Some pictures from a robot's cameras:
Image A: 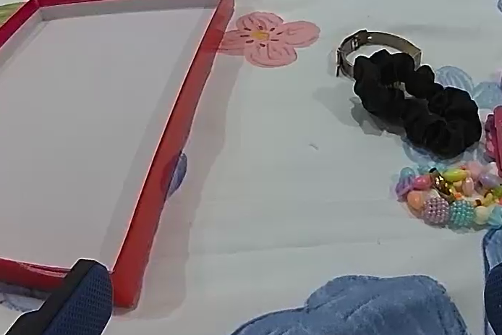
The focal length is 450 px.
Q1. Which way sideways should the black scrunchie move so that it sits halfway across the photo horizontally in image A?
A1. left

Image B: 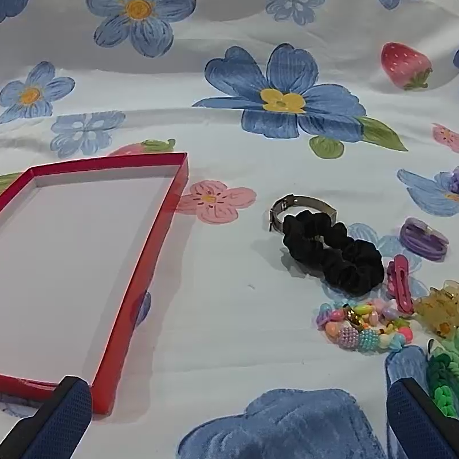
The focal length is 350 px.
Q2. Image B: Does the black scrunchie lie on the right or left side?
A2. right

